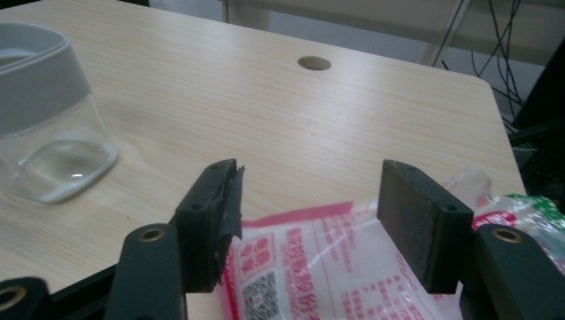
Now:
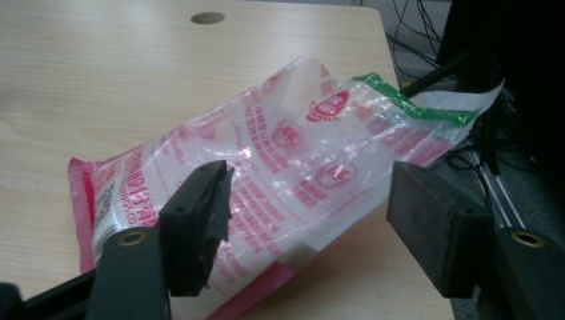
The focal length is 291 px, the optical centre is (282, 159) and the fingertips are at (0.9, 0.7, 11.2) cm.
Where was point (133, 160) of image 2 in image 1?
[294, 252]
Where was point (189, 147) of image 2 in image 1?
[357, 255]
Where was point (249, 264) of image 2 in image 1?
out of view
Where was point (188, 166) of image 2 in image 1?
[353, 277]
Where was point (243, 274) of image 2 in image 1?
out of view
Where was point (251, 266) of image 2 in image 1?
out of view
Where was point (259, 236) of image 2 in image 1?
out of view
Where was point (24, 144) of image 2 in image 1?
[150, 174]
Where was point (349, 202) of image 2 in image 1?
out of view
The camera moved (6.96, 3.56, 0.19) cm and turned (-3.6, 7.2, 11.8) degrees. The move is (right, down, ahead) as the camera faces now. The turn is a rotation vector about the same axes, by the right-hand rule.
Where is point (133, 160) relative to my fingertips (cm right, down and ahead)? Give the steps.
Match in image 1: (294, 252)
Lens distortion: small
Corrected for the turn = (294, 252) rotated by (3.6, -7.2, -11.8) degrees = (274, 232)
Parallax in x = 274 - 133 = 141 px
Pixels from centre = 274 - 282 = -8 px
Depth = (focal length · move right - pixels from centre · move ahead) / parallax = (291 · 6.96 - (-8) · 0.19) / 141 = (2025.36 - (-1.52)) / 141 = 2026.88 / 141 = 14.4 cm
Right of the camera = (x - centre x) · depth / focal length = (133 - 282) · 14.4 / 291 = -7.4 cm
Down from the camera = (y - centre y) · depth / focal length = (160 - 159) · 14.4 / 291 = 0.0 cm
From the fingertips = (right, down, depth) - fingertips = (-7.4, 0.0, 14.4) - (0.9, 0.7, 11.2) = (-8.3, -0.7, 3.2) cm
Is that point where the fingertips would close? no
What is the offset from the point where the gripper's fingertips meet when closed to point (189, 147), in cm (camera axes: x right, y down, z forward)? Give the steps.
Match in image 1: (357, 255)
Lens distortion: small
Corrected for the turn = (357, 255) rotated by (3.6, -7.2, -11.8) degrees = (334, 220)
Parallax in x = 334 - 189 = 145 px
Pixels from centre = 334 - 282 = 52 px
Depth = (focal length · move right - pixels from centre · move ahead) / parallax = (291 · 6.96 - 52 · 0.19) / 145 = (2025.36 - 9.88) / 145 = 2015.48 / 145 = 13.9 cm
Right of the camera = (x - centre x) · depth / focal length = (189 - 282) · 13.9 / 291 = -4.4 cm
Down from the camera = (y - centre y) · depth / focal length = (147 - 159) · 13.9 / 291 = -0.6 cm
From the fingertips = (right, down, depth) - fingertips = (-4.4, -0.6, 13.9) - (0.9, 0.7, 11.2) = (-5.3, -1.3, 2.7) cm
Is that point where the fingertips would close? no
